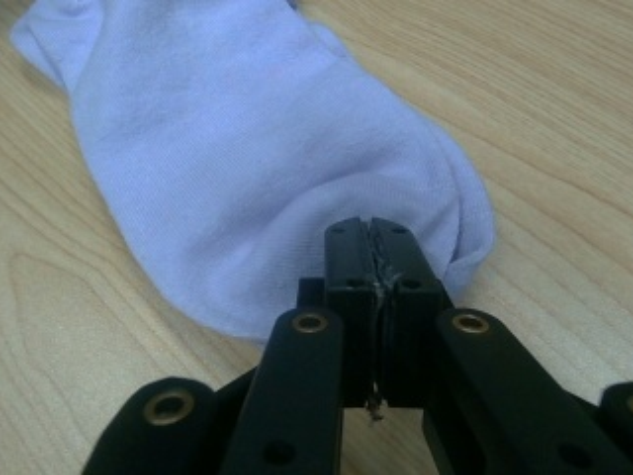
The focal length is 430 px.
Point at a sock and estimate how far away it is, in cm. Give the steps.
Pixel: (250, 143)
Edges: (116, 221), (371, 77)
Size in the image = √((371 − 116)² + (221 − 77)²) = 293 px
True size ≈ 7.7 cm
Depth = focal length × true size ÷ size in the image = 430 × 7.7 ÷ 293 = 11.3 cm
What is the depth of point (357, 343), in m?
0.076
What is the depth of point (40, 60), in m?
0.145
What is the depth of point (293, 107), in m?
0.113
